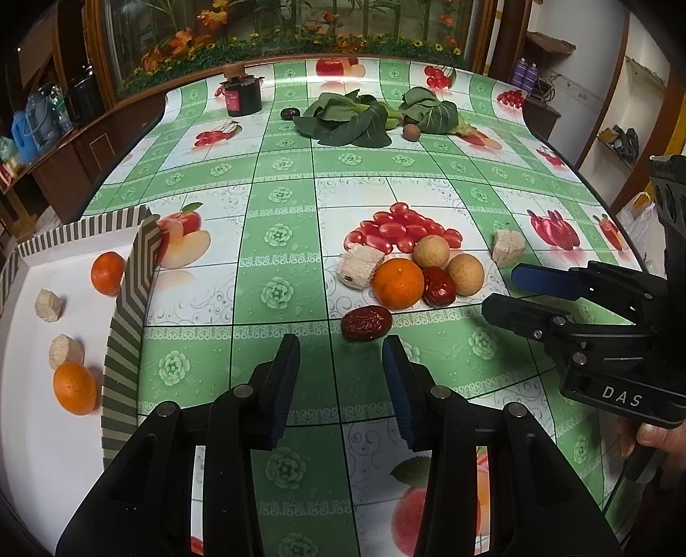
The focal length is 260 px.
(1) How far into the scene is the red date at <367, 323>, counting from the camera? Answer in a sentence.
Solution: As far as I can tell, the red date at <367, 323> is 0.139 m from the camera.
(2) How far apart are the red date at <367, 323> and the spot at <439, 368> in real space, point to point? Answer in a sentence.
Solution: Going straight from the red date at <367, 323> to the spot at <439, 368> covers 0.051 m.
(3) Looking at this photo, would you say the spot at <330, 447> is nearer to the camera than the spot at <439, 368>? True or false?
Solution: true
